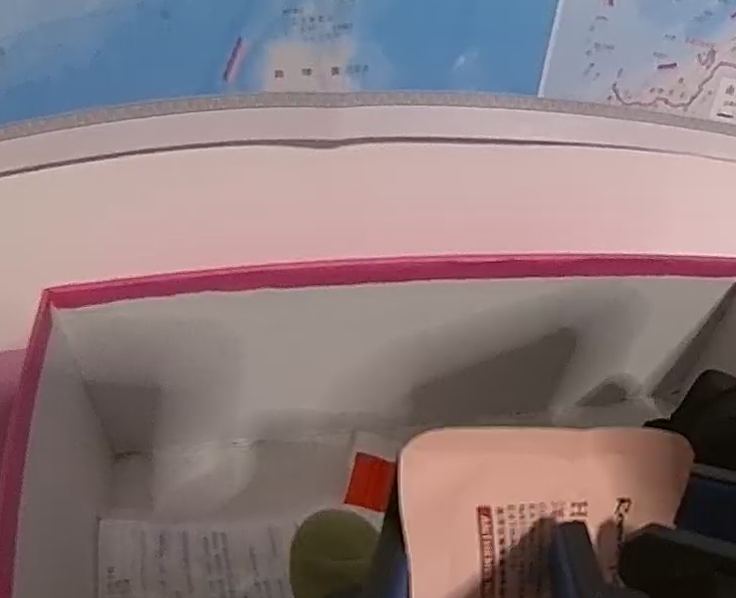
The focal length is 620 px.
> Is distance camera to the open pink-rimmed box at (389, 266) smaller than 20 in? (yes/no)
yes
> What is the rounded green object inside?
The open box
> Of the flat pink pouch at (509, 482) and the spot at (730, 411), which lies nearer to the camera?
It's the flat pink pouch.
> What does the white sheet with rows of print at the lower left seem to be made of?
It seems to be made of paper.
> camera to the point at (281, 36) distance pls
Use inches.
That's 7.8 in.
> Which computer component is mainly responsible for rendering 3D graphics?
The graphics card (GPU)
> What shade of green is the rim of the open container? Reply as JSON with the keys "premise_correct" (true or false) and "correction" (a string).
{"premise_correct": false, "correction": "The rim is pink, not green."}
